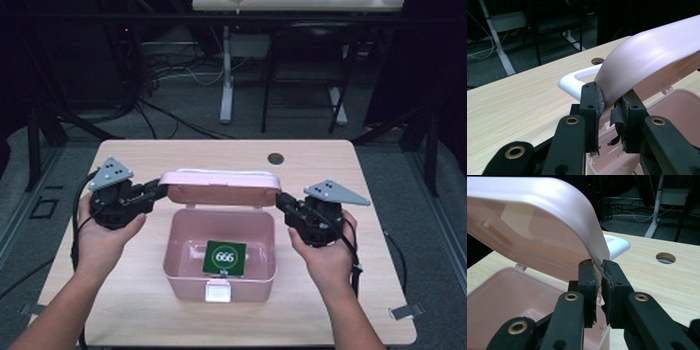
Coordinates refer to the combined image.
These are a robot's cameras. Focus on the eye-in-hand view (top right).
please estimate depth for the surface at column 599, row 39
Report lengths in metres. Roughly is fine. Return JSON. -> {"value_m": 1.56}
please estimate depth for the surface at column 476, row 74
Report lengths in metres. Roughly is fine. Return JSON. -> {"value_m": 1.45}
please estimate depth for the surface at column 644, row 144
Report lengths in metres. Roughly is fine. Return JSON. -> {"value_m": 0.07}
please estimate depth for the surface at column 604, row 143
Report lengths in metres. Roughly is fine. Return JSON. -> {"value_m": 0.23}
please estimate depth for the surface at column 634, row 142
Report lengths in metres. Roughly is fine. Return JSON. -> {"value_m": 0.08}
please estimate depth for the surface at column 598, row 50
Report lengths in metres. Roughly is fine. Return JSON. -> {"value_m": 0.60}
